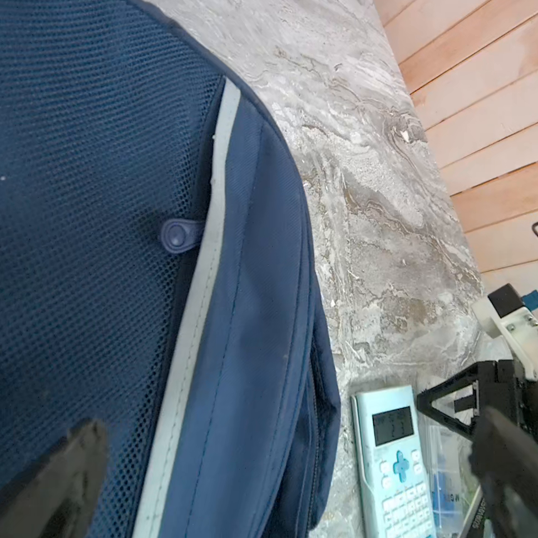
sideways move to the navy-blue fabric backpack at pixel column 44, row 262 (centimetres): left 7.8
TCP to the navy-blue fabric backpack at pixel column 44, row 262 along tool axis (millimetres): 42
